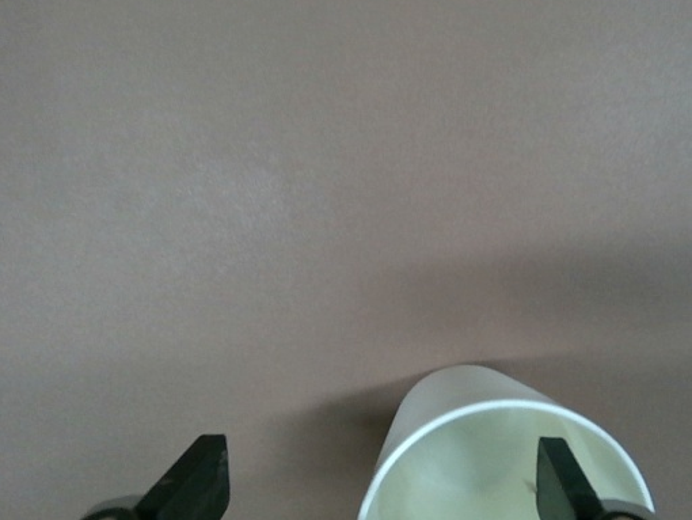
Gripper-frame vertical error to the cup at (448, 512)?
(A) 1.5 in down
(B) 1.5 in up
A
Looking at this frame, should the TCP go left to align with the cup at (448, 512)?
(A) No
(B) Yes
A
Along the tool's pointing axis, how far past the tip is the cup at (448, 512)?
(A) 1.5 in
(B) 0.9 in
A
